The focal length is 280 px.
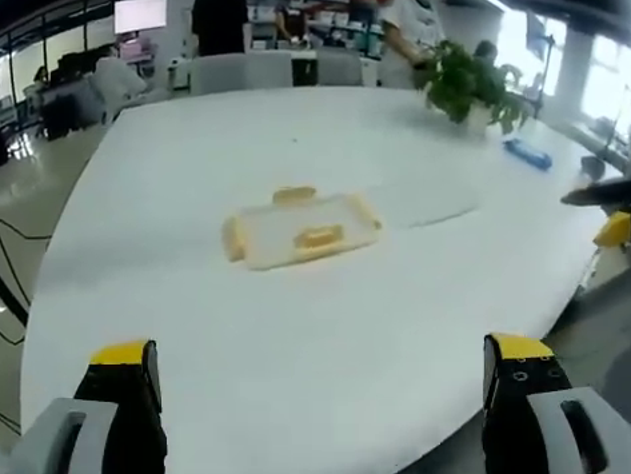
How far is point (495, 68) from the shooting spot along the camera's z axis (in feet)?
2.014

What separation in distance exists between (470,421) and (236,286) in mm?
274

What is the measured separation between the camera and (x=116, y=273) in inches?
11.31

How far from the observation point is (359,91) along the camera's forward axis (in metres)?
1.135

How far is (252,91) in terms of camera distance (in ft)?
3.314

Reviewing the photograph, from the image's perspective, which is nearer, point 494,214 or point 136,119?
point 494,214

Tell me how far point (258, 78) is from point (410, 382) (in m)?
1.170

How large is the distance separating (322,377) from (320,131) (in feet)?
1.907

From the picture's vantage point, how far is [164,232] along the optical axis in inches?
13.80

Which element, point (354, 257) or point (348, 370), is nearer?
point (348, 370)

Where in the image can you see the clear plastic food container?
(300, 227)

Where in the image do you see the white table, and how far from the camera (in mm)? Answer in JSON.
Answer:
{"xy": [286, 330], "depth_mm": 262}

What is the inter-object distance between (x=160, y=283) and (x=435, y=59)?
0.900 m

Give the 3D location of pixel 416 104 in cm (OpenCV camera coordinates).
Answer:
(42.8, -54.8, 104.1)

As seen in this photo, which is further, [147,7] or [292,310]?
[147,7]

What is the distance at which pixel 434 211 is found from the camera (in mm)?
430

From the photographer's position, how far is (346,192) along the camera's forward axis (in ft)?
1.482

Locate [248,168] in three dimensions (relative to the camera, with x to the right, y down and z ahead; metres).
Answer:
(-0.123, -0.123, 0.498)

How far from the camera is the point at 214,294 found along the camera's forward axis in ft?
0.939
